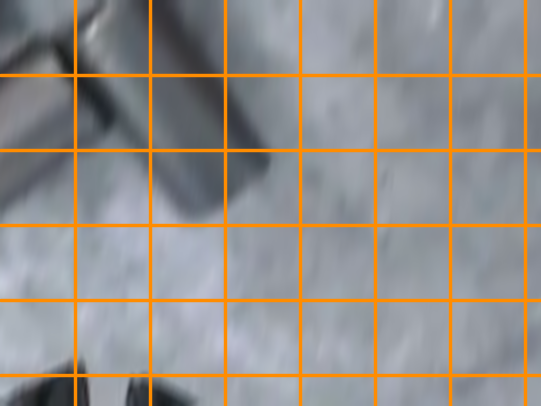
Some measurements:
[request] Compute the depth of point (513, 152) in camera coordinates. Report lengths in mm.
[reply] 168 mm
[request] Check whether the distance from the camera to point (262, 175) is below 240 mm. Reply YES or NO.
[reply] YES
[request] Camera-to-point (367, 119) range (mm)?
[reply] 162 mm
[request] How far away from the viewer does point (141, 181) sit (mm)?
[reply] 160 mm
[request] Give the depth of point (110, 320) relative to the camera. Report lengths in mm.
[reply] 167 mm
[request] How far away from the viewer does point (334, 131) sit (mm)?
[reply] 162 mm
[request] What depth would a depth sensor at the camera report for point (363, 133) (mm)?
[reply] 163 mm
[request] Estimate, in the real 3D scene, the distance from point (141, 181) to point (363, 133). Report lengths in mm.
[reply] 38 mm
